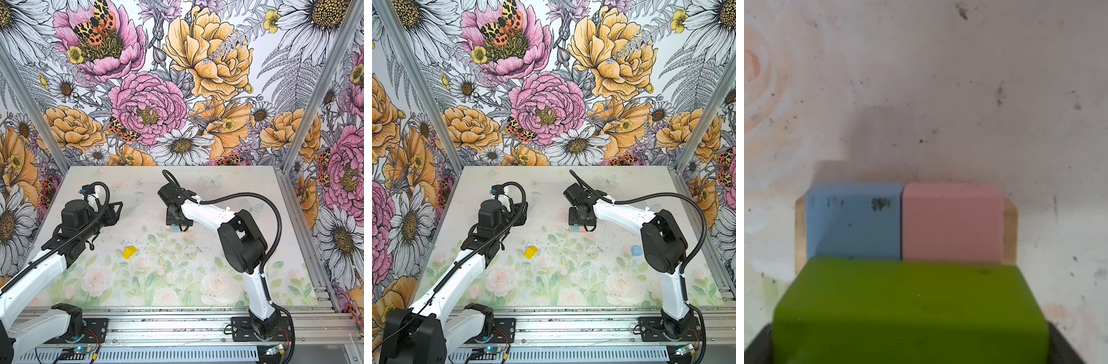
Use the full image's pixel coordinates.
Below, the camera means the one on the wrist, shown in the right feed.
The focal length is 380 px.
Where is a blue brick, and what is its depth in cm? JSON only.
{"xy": [852, 221], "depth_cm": 11.2}
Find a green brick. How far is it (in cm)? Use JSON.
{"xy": [908, 332], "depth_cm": 8.2}
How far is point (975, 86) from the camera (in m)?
0.14
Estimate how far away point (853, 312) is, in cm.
8.5
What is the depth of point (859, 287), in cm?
9.5
